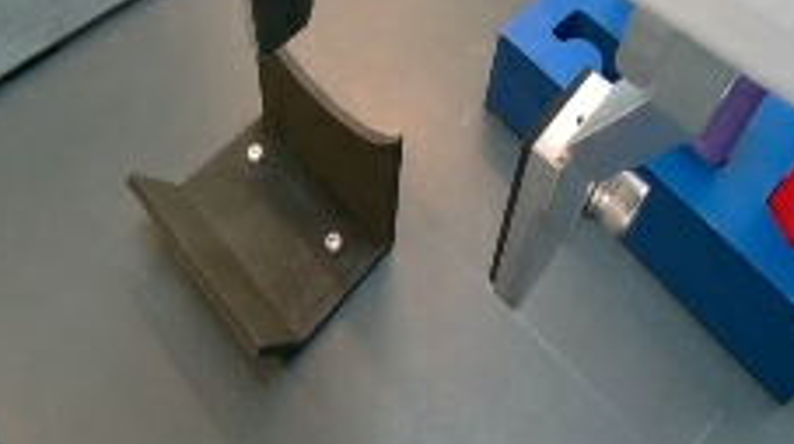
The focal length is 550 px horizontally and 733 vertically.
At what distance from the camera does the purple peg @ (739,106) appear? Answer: About 29 cm from the camera.
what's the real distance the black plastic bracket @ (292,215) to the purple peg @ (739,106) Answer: That's roughly 26 cm.
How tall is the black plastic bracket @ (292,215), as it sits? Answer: It stands 6 cm high.
